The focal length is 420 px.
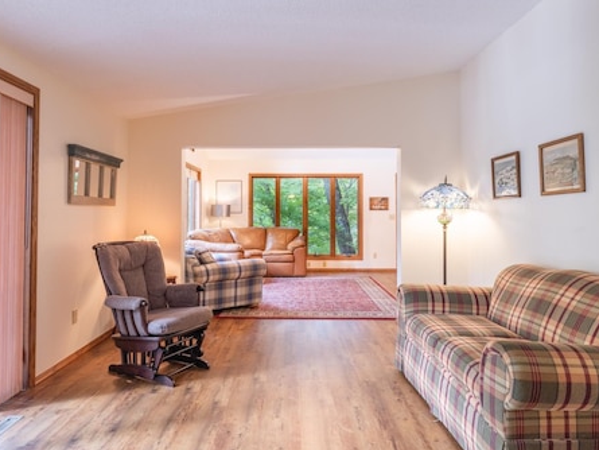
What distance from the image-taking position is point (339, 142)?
14.8 feet

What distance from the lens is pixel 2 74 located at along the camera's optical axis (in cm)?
248

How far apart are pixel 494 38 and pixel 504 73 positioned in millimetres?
330

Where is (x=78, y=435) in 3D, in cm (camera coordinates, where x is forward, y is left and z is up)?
(225, 119, -112)

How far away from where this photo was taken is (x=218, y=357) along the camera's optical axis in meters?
3.49

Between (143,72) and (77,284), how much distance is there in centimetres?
184

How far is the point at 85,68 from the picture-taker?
9.87 ft

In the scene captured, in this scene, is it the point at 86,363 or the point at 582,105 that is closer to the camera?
the point at 582,105

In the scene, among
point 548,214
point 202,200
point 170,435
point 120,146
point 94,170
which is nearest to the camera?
point 170,435

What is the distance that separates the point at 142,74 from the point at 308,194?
561 cm

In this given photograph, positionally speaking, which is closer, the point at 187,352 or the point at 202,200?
the point at 187,352

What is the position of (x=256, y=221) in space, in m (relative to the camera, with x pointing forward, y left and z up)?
(8.69, 0.92, 0.09)

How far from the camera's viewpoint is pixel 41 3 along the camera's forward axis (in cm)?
211

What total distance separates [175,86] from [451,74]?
2.88 meters

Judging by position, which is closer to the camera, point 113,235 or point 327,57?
point 327,57

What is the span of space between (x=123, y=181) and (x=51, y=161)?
56.1 inches

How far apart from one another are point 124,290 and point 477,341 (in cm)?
243

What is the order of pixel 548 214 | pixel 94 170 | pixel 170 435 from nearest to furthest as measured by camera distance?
pixel 170 435, pixel 548 214, pixel 94 170

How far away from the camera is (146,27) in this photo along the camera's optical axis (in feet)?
8.30

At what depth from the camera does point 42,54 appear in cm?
272

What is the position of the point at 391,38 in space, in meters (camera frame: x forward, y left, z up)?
(3.18, -0.70, 1.44)

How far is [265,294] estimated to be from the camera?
616 cm

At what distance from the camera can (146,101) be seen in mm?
3997
